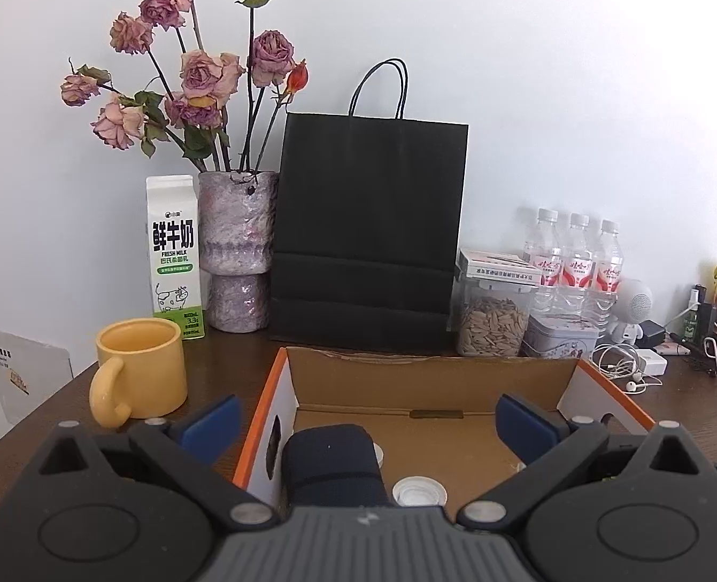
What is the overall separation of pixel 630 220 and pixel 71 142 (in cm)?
111.1

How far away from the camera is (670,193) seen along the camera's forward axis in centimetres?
58.1

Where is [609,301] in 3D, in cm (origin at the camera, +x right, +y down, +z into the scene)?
(43.4, 1.6, 59.4)

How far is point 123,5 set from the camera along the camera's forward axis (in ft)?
1.807

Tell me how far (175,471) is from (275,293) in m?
0.507

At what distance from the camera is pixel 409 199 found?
521 millimetres

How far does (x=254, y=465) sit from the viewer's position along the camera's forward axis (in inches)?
8.88

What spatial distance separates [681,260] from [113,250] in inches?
44.79

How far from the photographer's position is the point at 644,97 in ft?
1.771

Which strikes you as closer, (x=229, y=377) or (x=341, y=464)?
(x=341, y=464)

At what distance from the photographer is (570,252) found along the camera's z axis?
1.946 feet

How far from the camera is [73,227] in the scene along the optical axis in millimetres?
674

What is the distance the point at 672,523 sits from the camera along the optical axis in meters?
0.042

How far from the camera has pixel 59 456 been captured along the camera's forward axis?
6.8cm

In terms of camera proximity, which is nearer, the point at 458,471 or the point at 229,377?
the point at 458,471

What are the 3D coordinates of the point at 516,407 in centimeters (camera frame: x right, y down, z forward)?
(5.1, 3.8, 11.8)

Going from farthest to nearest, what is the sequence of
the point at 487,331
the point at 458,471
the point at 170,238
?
the point at 487,331
the point at 170,238
the point at 458,471

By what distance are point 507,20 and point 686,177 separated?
1.513 feet

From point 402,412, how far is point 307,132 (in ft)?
1.248

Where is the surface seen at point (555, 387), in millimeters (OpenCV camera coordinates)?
(223, 109, 404)

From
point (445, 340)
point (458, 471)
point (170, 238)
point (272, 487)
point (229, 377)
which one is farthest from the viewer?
point (445, 340)

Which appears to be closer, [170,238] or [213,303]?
[170,238]

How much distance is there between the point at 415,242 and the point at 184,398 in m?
0.350
